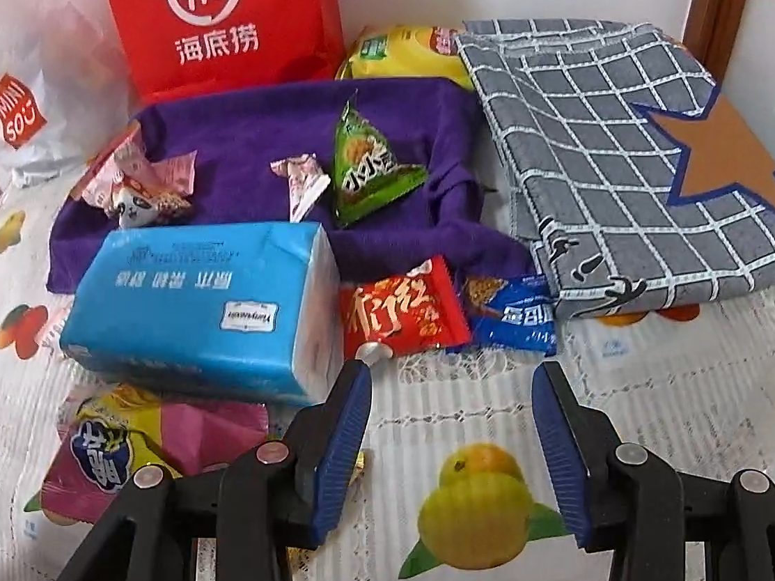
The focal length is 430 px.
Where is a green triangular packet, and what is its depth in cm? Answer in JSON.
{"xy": [367, 168], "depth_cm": 28.1}
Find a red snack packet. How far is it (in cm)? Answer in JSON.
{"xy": [402, 318], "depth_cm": 21.9}
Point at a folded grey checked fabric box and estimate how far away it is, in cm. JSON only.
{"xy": [617, 165], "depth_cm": 30.8}
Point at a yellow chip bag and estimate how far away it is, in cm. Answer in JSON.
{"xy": [409, 50], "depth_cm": 39.6}
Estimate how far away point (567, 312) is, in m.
0.23
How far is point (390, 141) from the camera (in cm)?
35.7
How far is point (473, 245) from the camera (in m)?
0.25
